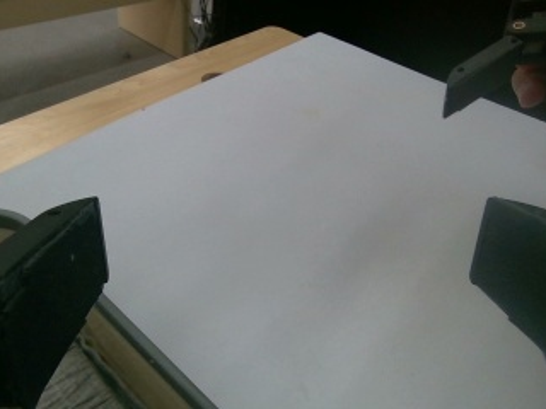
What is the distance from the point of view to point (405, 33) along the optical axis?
1.040 meters

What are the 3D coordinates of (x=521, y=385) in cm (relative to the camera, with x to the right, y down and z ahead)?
(17.2, 12.6, 26.7)

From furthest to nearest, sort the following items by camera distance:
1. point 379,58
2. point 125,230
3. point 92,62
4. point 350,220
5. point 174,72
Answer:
point 92,62 > point 379,58 > point 174,72 > point 350,220 > point 125,230

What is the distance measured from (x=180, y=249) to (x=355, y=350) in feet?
0.504

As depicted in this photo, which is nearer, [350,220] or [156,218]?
[156,218]

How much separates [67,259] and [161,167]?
30.2 cm

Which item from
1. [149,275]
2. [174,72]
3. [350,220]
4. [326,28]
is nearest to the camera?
[149,275]

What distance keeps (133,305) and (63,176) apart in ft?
0.518

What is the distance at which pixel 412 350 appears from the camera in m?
0.272

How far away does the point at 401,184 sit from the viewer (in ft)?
1.323

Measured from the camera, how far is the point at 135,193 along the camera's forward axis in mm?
334

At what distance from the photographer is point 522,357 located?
28.3cm

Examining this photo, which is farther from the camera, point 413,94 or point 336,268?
point 413,94

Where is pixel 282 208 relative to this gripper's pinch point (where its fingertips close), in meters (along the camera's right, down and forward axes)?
(0.006, -0.004, 0.236)

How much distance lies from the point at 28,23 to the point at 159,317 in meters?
1.478

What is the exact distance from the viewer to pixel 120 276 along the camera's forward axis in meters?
0.273

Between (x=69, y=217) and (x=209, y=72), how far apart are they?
52.3 centimetres

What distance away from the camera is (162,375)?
0.490ft

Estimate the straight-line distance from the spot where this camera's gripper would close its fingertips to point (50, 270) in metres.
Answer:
0.064

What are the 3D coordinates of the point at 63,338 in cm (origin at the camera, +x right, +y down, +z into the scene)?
(-4.2, 2.7, 7.2)

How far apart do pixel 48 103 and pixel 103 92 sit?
4.346ft

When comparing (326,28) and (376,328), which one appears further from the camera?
(326,28)

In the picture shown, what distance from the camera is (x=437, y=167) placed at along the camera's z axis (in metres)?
0.434

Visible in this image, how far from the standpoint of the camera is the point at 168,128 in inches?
16.07

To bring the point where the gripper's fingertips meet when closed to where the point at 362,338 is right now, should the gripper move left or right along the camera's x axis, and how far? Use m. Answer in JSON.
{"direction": "right", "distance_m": 0.062}

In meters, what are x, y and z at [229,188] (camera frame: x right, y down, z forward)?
(-0.043, -0.016, 0.358)

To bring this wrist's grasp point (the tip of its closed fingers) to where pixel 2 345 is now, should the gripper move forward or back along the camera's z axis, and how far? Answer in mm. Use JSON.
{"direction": "back", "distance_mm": 58}
